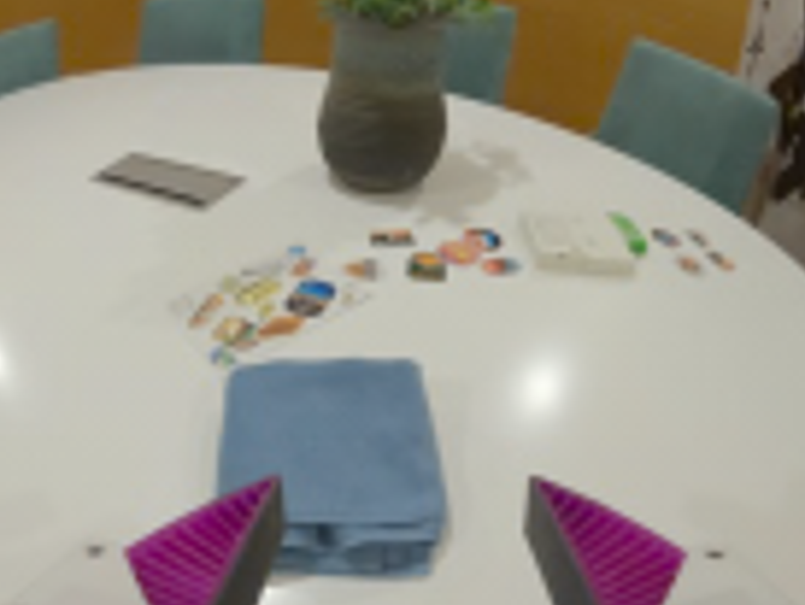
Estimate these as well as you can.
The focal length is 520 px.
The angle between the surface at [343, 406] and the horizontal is 8°.
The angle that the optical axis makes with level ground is 40°.
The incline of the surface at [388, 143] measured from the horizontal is 85°.
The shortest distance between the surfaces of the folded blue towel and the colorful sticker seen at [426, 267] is 0.202 meters.
